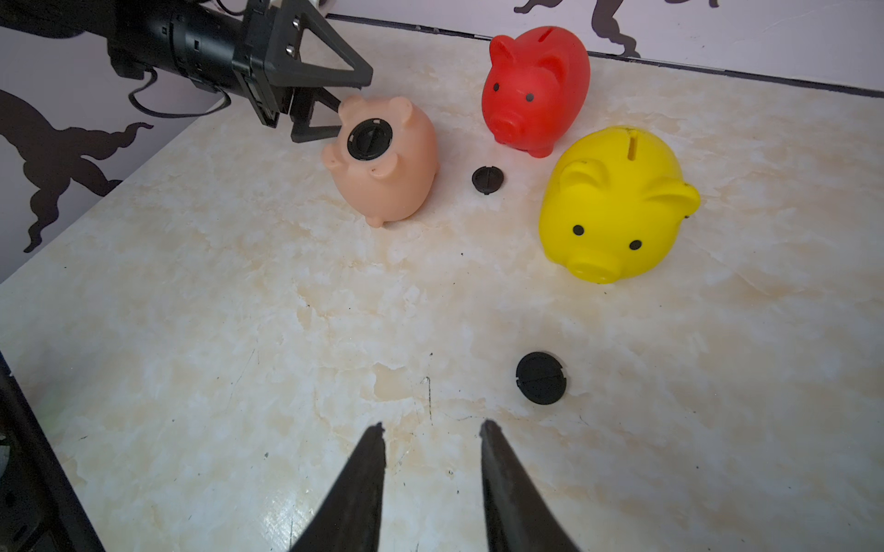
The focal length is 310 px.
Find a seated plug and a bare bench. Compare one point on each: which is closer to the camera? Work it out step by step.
Seated plug: at (370, 139), depth ≈ 28.7 cm
Bare bench: at (239, 311), depth ≈ 33.4 cm
Compare the depths: 28.7 < 33.4
Closer to the camera: seated plug
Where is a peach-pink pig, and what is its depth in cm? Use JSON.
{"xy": [397, 163], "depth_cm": 27.1}
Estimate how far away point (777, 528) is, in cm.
18.8
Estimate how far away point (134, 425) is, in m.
0.29
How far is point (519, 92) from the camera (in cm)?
30.0
